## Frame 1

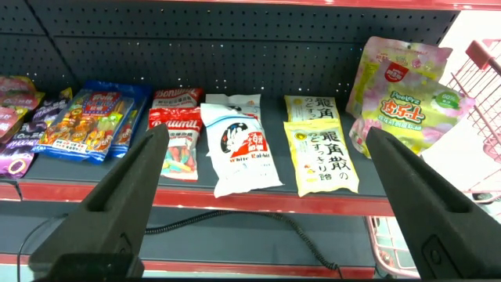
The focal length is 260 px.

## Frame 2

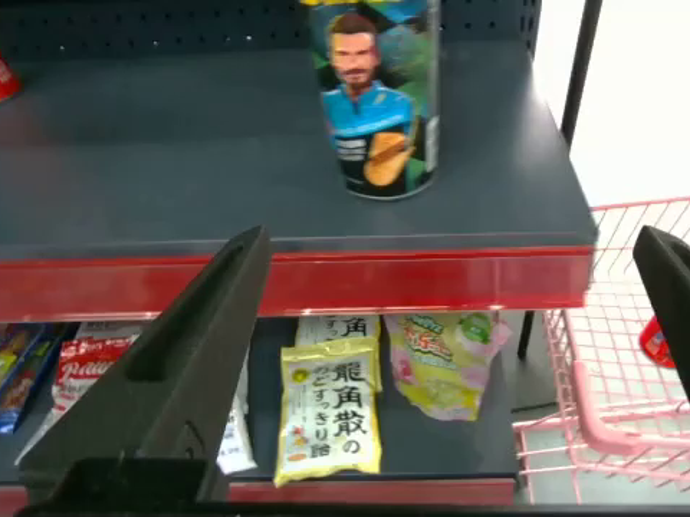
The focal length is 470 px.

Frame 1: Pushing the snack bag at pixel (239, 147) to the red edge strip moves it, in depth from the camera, farther
